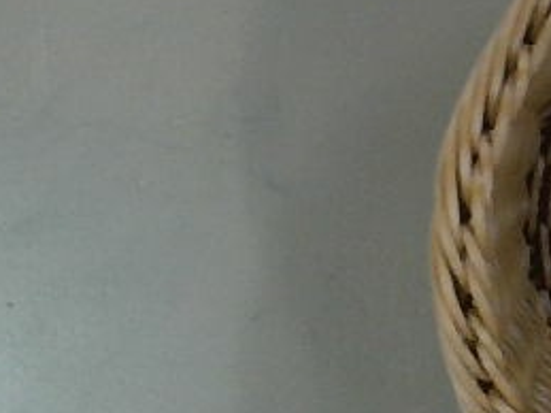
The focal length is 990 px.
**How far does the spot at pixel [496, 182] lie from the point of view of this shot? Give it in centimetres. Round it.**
29 cm

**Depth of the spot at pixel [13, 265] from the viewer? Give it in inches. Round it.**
14 in

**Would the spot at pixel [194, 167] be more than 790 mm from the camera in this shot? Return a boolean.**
false

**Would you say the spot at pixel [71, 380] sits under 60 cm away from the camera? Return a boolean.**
true

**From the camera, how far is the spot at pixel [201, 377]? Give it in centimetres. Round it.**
36 cm

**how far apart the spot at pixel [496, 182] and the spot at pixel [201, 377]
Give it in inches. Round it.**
5 in

